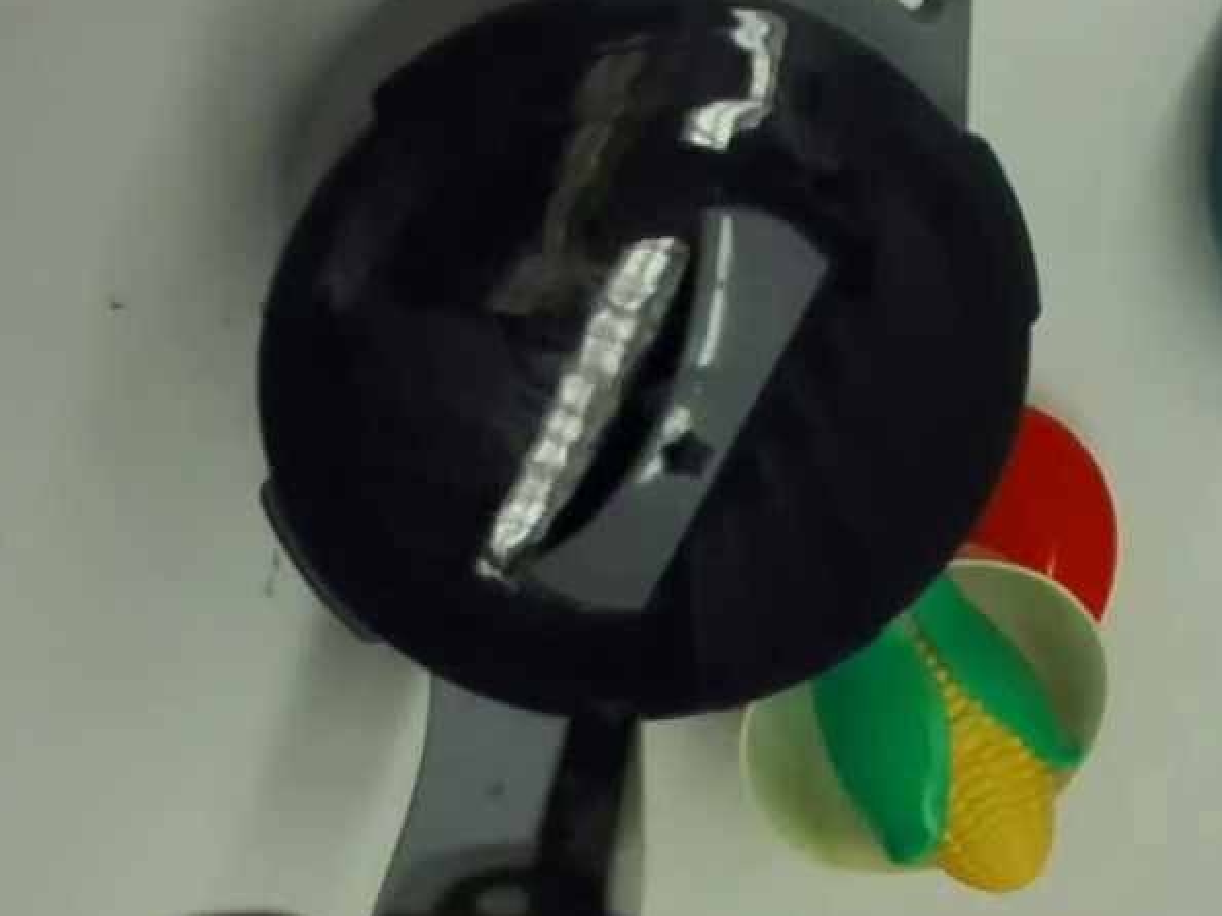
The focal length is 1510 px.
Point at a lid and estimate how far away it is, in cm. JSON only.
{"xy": [643, 120], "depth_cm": 19.1}
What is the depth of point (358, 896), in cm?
34.8
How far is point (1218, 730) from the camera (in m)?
0.39
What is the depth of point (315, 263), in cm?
19.0
